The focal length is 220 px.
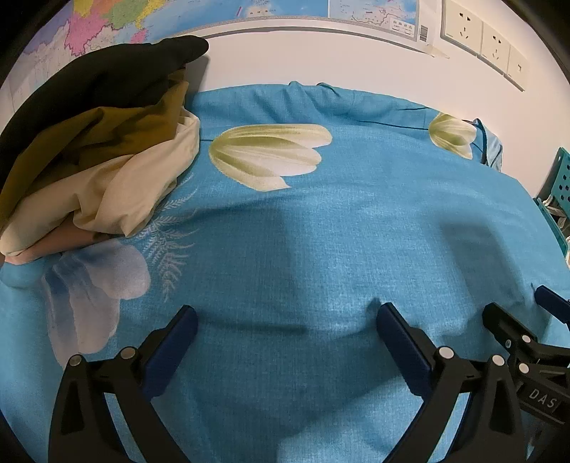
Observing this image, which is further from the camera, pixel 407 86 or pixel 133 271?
pixel 407 86

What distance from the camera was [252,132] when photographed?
0.765 ft

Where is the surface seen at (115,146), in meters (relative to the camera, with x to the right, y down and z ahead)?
(-0.139, -0.083, 0.127)

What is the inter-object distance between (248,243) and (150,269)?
7.3 centimetres

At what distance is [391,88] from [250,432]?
40.8 centimetres

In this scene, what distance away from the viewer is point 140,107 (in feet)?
0.38

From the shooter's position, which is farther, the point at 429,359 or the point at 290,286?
the point at 290,286

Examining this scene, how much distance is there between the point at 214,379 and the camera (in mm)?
93

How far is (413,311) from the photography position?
0.11 meters

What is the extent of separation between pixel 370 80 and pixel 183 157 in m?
0.28

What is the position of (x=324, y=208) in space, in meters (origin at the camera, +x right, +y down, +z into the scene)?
(0.030, -0.029, 0.163)

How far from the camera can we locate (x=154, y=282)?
126mm

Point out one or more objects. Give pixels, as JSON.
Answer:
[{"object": "map", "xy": [106, 25]}]

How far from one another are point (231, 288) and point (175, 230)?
69 millimetres

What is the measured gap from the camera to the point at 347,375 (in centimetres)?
9.4

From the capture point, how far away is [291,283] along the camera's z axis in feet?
0.42

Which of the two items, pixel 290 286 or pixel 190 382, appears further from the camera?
pixel 290 286

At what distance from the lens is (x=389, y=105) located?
255 mm
